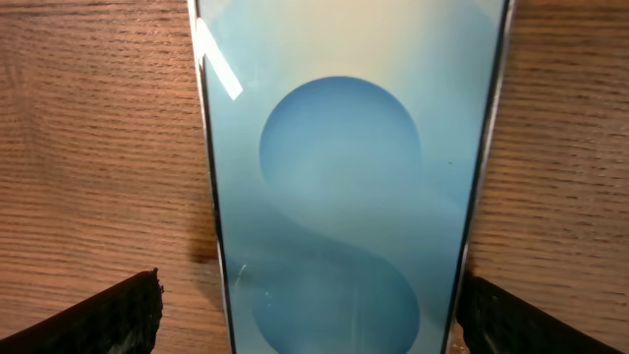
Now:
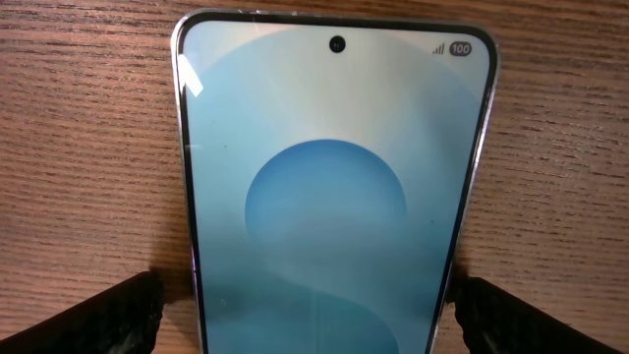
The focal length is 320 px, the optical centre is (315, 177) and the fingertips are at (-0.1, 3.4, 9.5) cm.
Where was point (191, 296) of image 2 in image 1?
[216, 253]
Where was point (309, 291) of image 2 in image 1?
[324, 240]
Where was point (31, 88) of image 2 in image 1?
[76, 47]
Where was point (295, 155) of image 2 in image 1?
[308, 95]
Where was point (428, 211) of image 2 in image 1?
[445, 152]
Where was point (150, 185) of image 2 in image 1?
[177, 135]
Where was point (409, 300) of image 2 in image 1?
[427, 252]
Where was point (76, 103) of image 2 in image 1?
[112, 59]
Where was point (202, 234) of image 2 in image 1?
[222, 182]
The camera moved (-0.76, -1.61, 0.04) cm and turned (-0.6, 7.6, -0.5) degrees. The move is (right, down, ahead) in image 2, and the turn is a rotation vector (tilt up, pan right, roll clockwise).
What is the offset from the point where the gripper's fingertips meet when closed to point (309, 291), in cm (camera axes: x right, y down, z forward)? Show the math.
In image 1: (324, 240)
Lens distortion: small
With the camera's turn undone = (324, 240) rotated by (0.6, -7.6, 0.5) degrees = (281, 237)
Shift in y = 237 − 291 = -54 px
Pixels from centre = 237 − 177 = 60 px
Depth = (focal length × move down − pixels from centre × move ahead) ÷ shift = (320 × (-1.61) − 60 × 0.04) ÷ (-54) = (-515.2 − 2.4) ÷ (-54) = -517.6 ÷ (-54) = 9.6 cm
Right of the camera = (x − centre x) × depth ÷ focal length = (309 − 315) × 9.6 ÷ 320 = -0.2 cm
Down from the camera = (y − centre y) × depth ÷ focal length = (291 − 177) × 9.6 ÷ 320 = 3.4 cm
From the fingertips = (right, down, depth) − fingertips = (-0.2, 3.4, 9.6) − (-0.1, 3.4, 9.5) = (-0.1, 0.0, 0.1) cm
Would closing now pinch that exact spot? yes
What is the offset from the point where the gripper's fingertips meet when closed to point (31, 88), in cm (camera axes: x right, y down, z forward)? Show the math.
In image 1: (76, 47)
Lens distortion: small
With the camera's turn undone = (76, 47) rotated by (0.6, -7.6, 0.5) degrees = (2, 25)
Shift in y = 25 − 88 = -63 px
Pixels from centre = 25 − 177 = -152 px
Depth = (focal length × move down − pixels from centre × move ahead) ÷ shift = (320 × (-1.61) − (-152) × 0.04) ÷ (-63) = (-515.2 − (-6.08)) ÷ (-63) = -509.12 ÷ (-63) = 8.1 cm
Right of the camera = (x − centre x) × depth ÷ focal length = (31 − 315) × 8.1 ÷ 320 = -7.2 cm
Down from the camera = (y − centre y) × depth ÷ focal length = (88 − 177) × 8.1 ÷ 320 = -2.3 cm
From the fingertips = (right, down, depth) − fingertips = (-7.2, -2.3, 8.1) − (-0.1, 3.4, 9.5) = (-7.1, -5.7, -1.4) cm
Would closing now pinch that exact spot? no
